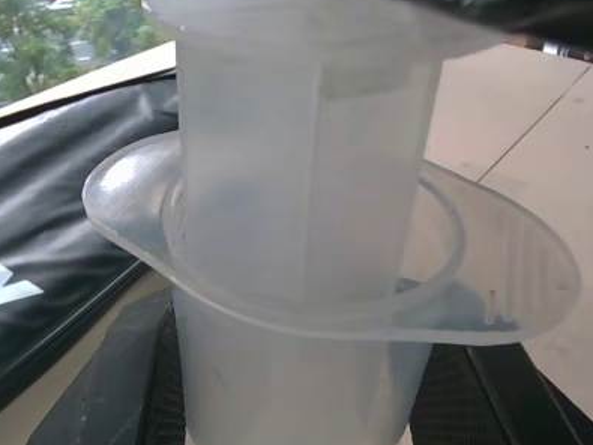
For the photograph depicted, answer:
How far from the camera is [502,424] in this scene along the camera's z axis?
63mm

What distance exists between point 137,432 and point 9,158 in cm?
35.4

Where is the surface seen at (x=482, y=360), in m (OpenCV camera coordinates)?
(0.022, 0.016, 0.071)

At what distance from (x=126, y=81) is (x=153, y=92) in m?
0.025

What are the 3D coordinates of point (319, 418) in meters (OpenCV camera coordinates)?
(0.003, 0.025, 0.074)

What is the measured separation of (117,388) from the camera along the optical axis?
6.5 centimetres

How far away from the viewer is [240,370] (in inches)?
2.83

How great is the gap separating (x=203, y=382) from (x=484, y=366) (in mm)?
35

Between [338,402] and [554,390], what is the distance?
0.025 meters

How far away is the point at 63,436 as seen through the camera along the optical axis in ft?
0.197

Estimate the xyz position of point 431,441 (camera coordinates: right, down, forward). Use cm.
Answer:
(1.8, 2.9, 7.9)

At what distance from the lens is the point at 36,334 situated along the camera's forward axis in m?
0.275

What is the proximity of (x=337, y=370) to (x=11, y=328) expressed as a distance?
253 mm

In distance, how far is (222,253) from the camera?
0.067 m

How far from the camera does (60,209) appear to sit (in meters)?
0.339

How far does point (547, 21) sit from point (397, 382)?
0.145 feet

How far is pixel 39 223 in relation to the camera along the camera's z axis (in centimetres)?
32.8

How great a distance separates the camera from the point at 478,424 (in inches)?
2.64
